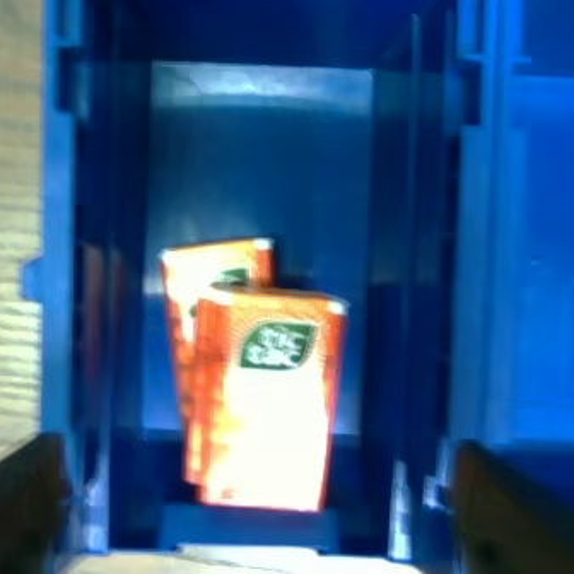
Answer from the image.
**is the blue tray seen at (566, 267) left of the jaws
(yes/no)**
no

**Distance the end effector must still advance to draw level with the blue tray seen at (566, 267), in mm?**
Around 119mm to go.

